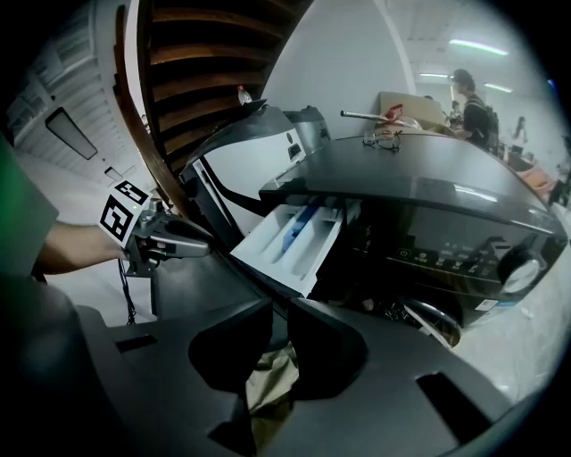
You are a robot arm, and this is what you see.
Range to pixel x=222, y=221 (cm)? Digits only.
76.6
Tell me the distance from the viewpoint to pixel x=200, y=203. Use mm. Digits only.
753
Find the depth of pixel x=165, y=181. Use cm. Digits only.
101.8
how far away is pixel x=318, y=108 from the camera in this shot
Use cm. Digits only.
111.4
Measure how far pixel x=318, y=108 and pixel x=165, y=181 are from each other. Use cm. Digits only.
173.7
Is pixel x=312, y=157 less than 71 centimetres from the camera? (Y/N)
Y
